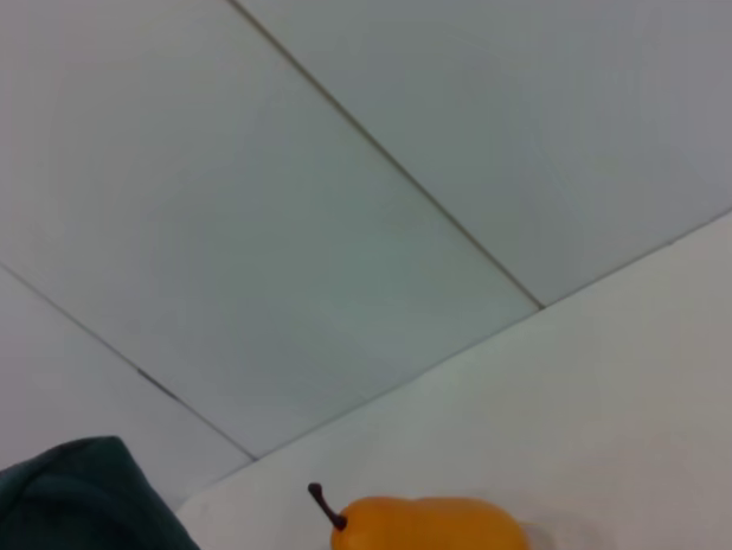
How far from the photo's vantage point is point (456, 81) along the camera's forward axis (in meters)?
0.357

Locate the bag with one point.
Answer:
(70, 504)

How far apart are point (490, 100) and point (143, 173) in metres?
0.218

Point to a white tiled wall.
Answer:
(342, 231)

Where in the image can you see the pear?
(427,530)

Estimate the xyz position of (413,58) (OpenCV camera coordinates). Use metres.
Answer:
(0.023, -0.106, 0.352)

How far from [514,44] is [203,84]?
16.6 cm

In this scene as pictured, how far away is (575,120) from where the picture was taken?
364 millimetres

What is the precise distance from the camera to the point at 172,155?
1.414 ft

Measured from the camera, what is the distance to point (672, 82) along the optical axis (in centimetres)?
34.5

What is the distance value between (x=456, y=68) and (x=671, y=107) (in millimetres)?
107

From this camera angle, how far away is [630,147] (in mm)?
370

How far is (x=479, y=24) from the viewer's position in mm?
336

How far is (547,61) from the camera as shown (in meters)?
0.344

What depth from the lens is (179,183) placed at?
1.458ft

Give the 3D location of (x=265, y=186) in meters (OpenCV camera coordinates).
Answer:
(-0.060, -0.053, 0.429)
